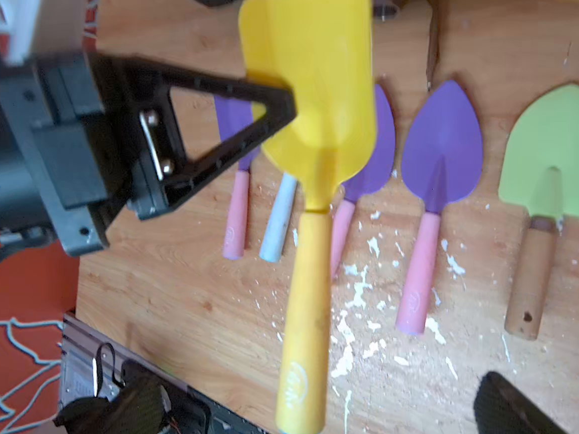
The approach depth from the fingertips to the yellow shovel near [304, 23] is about 12.2 cm.
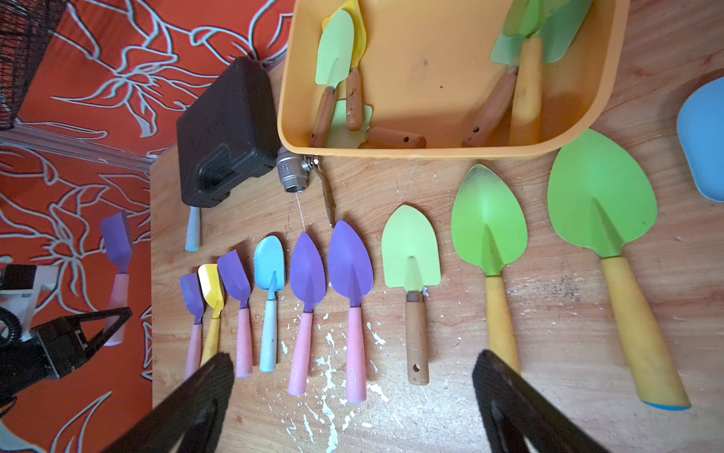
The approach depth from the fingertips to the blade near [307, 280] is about 24.9 cm.
